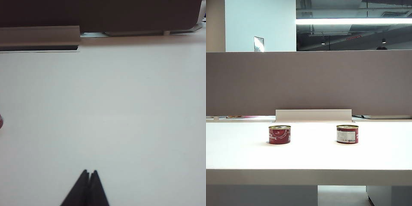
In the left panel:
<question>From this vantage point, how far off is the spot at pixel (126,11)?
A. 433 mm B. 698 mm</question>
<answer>B.</answer>
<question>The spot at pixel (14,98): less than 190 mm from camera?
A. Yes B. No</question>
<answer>B.</answer>
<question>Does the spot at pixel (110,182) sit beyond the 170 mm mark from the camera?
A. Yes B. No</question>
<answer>A.</answer>
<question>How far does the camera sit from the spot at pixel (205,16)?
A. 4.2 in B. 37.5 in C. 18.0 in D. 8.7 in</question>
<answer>B.</answer>
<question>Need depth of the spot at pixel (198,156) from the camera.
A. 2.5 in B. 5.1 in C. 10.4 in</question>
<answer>C.</answer>
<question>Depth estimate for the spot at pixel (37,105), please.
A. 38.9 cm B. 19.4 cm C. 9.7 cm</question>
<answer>A.</answer>
